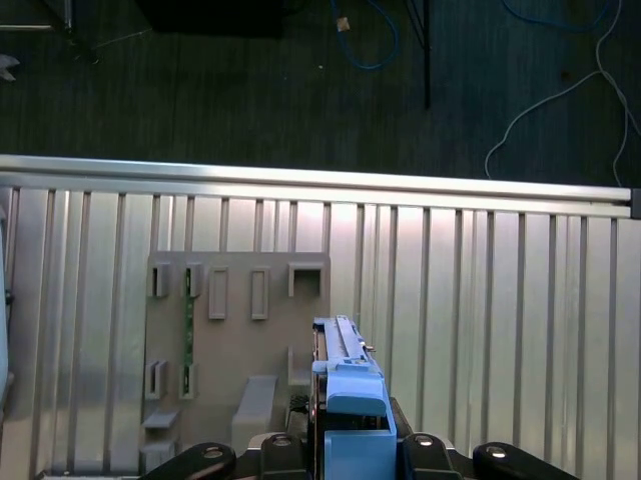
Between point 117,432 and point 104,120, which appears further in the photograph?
point 104,120

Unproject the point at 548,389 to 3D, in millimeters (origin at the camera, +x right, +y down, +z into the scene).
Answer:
(278, 177, 479)

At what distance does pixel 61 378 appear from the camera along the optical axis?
0.44 meters

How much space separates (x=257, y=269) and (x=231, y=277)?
0.101 feet

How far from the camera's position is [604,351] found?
1.592 feet

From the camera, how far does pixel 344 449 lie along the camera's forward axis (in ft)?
0.36

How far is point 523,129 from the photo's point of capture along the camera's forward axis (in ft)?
4.45

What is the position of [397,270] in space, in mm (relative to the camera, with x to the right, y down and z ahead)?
(91, 30, 473)

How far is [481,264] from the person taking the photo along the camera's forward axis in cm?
47.9

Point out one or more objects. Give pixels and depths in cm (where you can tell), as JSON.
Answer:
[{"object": "disk", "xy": [341, 350]}, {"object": "blue handle", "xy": [353, 405], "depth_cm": 11.3}, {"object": "grey fixture plate", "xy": [231, 331], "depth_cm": 44.2}]

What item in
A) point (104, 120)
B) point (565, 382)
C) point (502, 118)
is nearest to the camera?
point (565, 382)

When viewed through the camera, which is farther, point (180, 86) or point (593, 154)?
point (593, 154)

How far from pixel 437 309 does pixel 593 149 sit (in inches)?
50.31

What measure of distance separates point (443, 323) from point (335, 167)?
0.90 metres

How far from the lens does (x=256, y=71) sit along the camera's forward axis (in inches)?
51.23

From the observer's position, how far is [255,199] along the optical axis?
0.46 meters

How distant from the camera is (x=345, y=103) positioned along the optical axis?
4.312 feet

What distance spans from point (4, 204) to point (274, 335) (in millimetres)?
341
